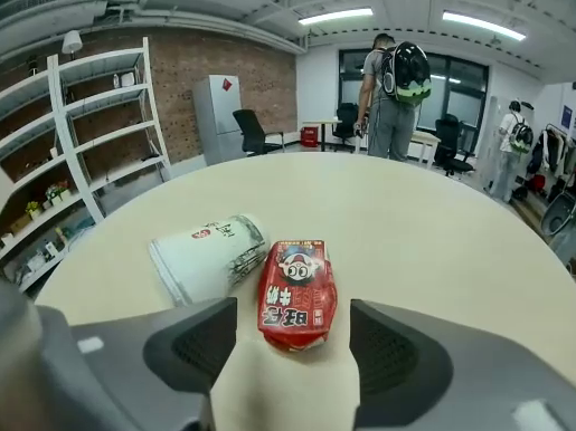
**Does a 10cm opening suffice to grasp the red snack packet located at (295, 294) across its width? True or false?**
True.

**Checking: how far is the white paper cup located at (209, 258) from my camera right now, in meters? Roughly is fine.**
0.12m.

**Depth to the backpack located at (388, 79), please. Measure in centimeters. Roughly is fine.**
97cm.

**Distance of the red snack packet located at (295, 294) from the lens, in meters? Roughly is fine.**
0.12m.

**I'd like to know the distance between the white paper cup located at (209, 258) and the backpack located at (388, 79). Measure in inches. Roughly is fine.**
62in.

